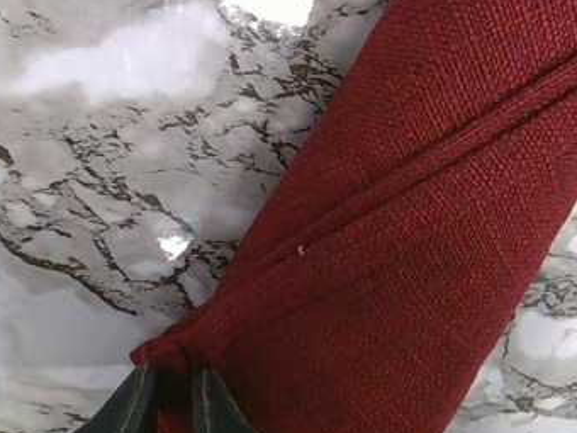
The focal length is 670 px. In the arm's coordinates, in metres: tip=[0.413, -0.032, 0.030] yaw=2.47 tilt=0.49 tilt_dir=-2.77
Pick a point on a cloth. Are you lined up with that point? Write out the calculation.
Cloth: at (547, 2)
Going straight down, the gripper lands at: (172, 378)
Offset right in the picture ≈ 0.074 m
Offset up in the picture ≈ 0.078 m
Picture right, in the arm's axes = (cos(yaw), sin(yaw)) = (cos(2.47), sin(2.47)) = (-0.783, 0.622)
Picture up, in the arm's axes = (-sin(yaw), cos(yaw)) = (-0.622, -0.783)
Move = offset right × picture right + offset up × picture up = 0.074 × (-0.783, 0.622) + 0.078 × (-0.622, -0.783) = (-0.106, -0.015) m
Goal = tip + move = (0.413, -0.032) + (-0.106, -0.015) = (0.307, -0.047) m
Length of the move = √((-0.106)² + (-0.015)²) = 0.107 m
Lined up (within 0.02 m)? 0.107 ≥ 0.02, so no
